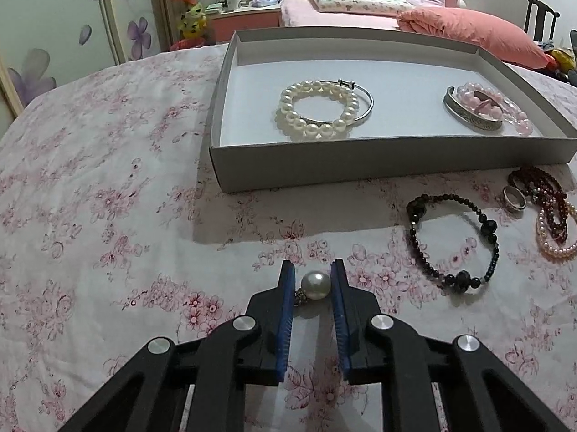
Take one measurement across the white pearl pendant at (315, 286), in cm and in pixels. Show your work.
Real span ≈ 1.3 cm
Opposite edges: (315, 271), (315, 300)
Span in pixels = 300 - 271 = 29 px
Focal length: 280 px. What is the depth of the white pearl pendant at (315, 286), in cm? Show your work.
Distance = focal length * real span / span in pixels = 280 * 1.3 / 29 = 12.6 cm
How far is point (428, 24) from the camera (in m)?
1.054
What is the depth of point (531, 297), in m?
0.119
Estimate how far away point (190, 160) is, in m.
0.177
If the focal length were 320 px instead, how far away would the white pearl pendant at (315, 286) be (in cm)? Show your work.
Distance = focal length * real span / span in pixels = 320 * 1.3 / 29 = 14.3 cm
